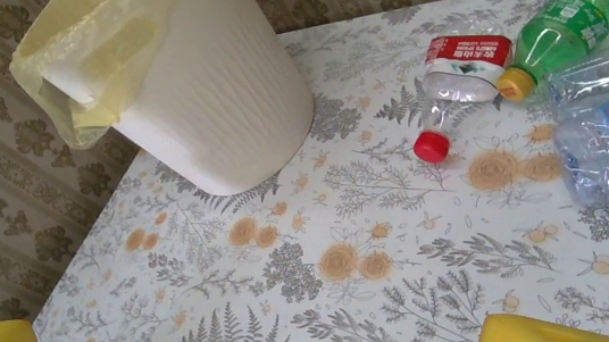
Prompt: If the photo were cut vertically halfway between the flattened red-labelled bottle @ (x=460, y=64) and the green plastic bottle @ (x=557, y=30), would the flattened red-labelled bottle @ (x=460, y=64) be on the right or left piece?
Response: left

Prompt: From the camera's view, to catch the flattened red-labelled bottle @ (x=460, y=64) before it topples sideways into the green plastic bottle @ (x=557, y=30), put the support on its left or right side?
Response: right

